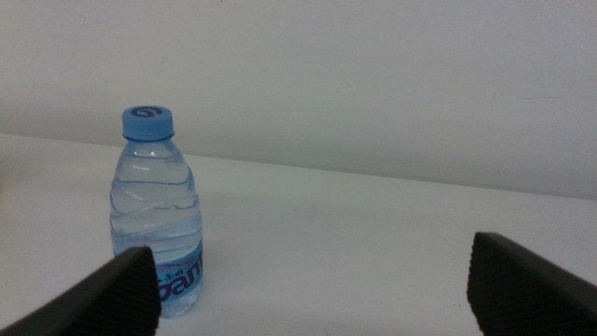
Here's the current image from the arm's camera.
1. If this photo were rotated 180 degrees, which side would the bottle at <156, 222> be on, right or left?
right
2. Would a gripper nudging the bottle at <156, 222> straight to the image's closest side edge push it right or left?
left
